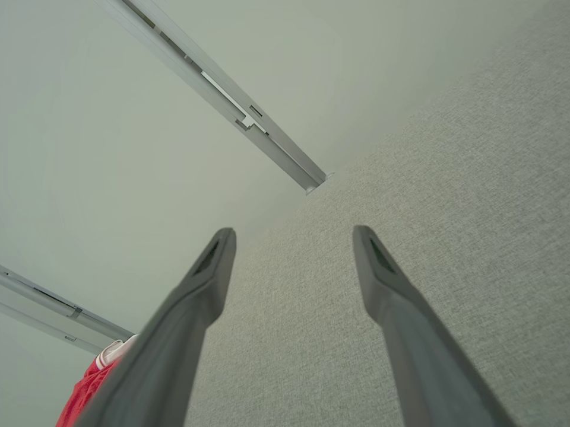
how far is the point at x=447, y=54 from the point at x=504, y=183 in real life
~21.7 in
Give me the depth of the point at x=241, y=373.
~12.0 in
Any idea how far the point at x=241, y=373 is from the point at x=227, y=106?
~23.3 in
